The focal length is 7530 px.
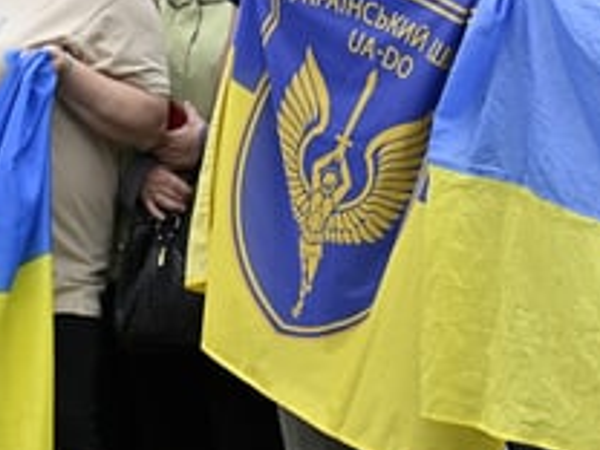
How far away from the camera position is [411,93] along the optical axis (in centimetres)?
1647

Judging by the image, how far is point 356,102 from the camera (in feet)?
54.5

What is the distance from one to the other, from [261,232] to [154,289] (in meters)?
0.56

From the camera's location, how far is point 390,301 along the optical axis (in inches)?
647

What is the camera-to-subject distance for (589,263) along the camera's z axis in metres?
15.8

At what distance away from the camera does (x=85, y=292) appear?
17.4m

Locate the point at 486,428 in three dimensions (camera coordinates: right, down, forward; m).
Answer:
(0.39, 0.43, 15.97)

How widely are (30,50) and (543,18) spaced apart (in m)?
1.67

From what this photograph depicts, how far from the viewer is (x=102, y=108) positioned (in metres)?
17.3

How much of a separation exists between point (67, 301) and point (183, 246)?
0.97ft

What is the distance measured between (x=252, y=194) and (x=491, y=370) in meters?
1.11

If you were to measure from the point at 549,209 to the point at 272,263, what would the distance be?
1109 mm

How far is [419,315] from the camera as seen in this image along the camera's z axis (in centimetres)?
1631

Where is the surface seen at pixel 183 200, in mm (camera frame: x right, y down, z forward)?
(-270, -57, 17444)

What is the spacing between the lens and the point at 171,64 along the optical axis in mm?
18033

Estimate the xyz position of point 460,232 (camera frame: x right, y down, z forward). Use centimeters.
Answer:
(34, 2, 1605)

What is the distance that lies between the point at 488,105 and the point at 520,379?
61cm

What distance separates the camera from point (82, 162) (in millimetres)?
17450
